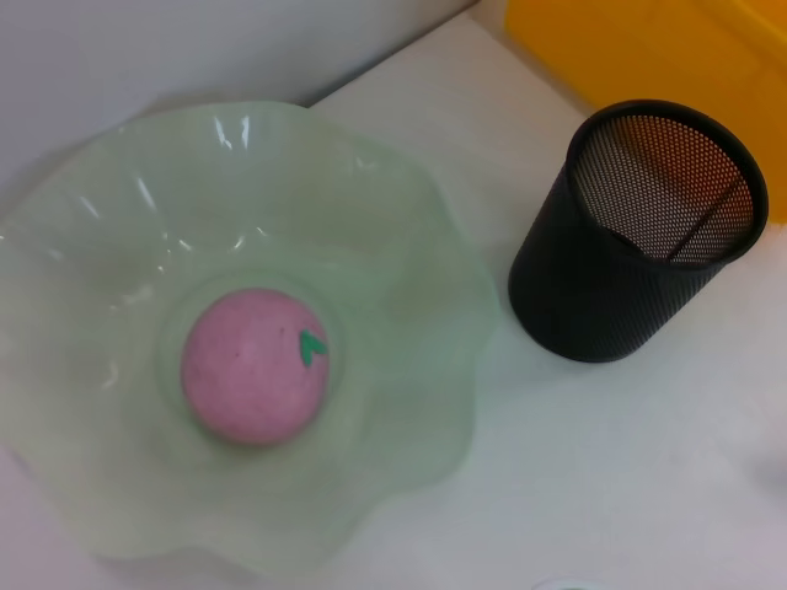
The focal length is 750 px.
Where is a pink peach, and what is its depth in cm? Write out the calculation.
Location: (255, 364)
Edge pixels: (255, 289), (255, 444)
Size in the image = 444 − 289 = 155 px
True size ≈ 6.6 cm
Depth = focal length × true size ÷ size in the image = 750 × 6.6 ÷ 155 = 31.9 cm
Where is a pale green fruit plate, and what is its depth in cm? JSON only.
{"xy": [406, 246], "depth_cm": 37.0}
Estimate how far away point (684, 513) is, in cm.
35.2
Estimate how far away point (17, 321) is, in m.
0.33
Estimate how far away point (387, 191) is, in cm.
37.1
